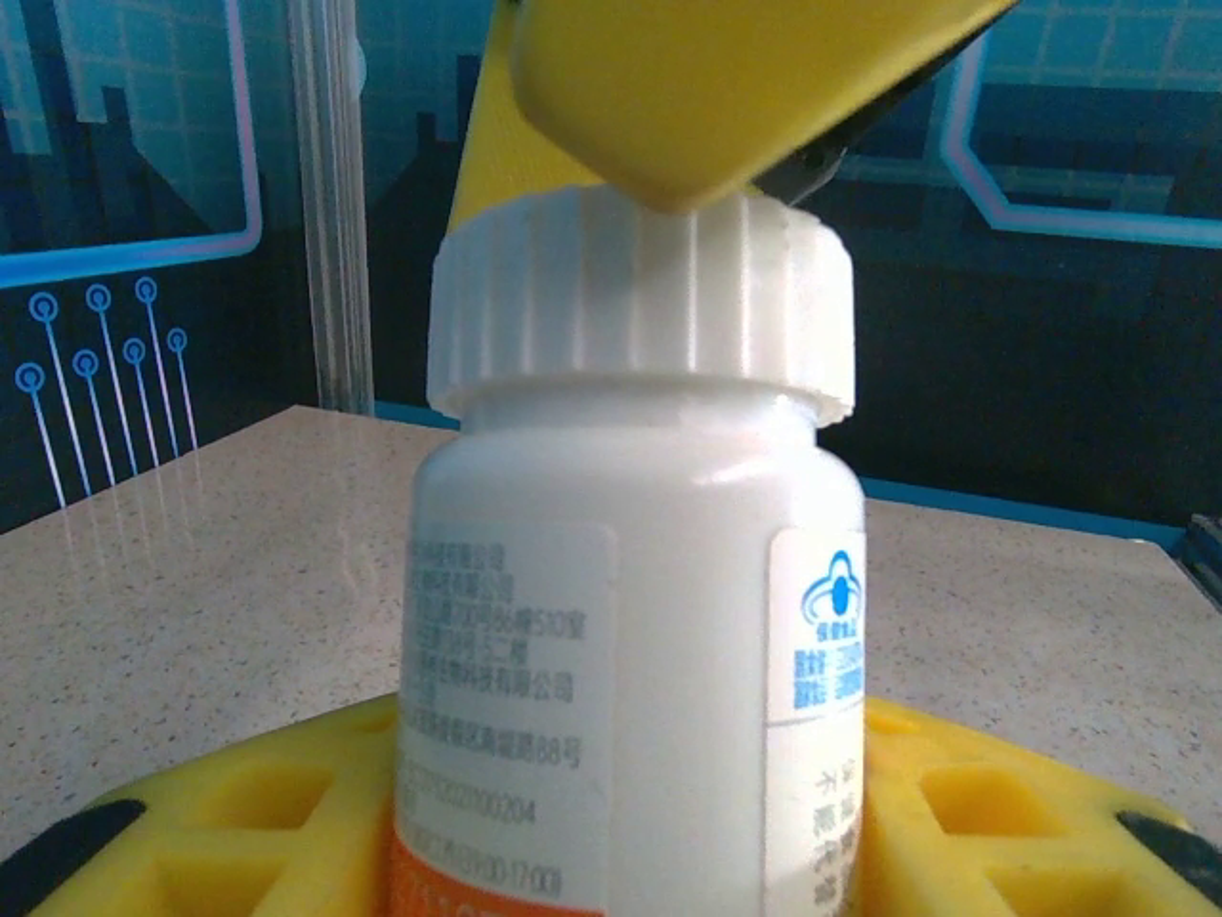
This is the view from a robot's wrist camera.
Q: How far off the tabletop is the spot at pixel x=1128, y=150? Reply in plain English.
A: It's 25.7 cm up.
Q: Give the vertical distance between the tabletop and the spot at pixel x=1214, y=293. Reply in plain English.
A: It's 16.9 cm up.
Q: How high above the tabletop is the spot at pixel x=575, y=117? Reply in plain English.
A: It's 23.0 cm up.
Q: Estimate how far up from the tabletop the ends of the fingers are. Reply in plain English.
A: The drop is 16.1 cm.
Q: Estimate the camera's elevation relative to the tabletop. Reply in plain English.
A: It's 22.8 cm up.
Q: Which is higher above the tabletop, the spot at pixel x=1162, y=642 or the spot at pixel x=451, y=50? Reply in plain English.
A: It's the spot at pixel x=451, y=50.
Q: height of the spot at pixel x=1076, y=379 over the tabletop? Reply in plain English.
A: It's 9.7 cm up.
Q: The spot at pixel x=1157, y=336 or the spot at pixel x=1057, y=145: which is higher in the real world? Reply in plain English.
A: It's the spot at pixel x=1057, y=145.
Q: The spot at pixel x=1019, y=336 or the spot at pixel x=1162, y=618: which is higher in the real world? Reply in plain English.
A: It's the spot at pixel x=1019, y=336.
